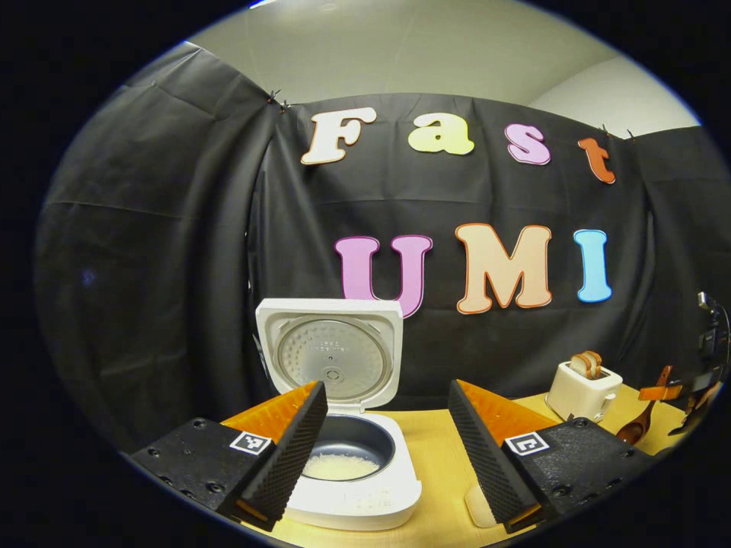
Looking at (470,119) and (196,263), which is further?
(470,119)

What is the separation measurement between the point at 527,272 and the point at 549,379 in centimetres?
46.6

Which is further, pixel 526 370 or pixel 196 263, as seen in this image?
pixel 526 370

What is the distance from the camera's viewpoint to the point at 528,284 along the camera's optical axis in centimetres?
63.8

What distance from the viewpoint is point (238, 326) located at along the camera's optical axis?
66.6cm

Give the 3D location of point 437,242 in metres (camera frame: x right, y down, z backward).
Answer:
(0.214, -0.108, -0.698)

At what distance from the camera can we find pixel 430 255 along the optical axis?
2.309 feet

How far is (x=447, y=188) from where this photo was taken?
27.24 inches

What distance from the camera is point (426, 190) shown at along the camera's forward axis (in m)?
0.71

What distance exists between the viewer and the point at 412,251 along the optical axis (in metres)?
0.71

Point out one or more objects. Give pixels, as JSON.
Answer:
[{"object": "open rice cooker", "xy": [352, 456]}]

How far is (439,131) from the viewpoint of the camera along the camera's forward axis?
69.9cm

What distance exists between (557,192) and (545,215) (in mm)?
124

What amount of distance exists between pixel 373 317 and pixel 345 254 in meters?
0.46

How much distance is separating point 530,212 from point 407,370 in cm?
71.4

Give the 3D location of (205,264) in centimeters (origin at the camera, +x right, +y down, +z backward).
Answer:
(-45.6, -3.2, -58.1)

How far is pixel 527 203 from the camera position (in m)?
0.64

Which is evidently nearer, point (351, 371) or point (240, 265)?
point (351, 371)
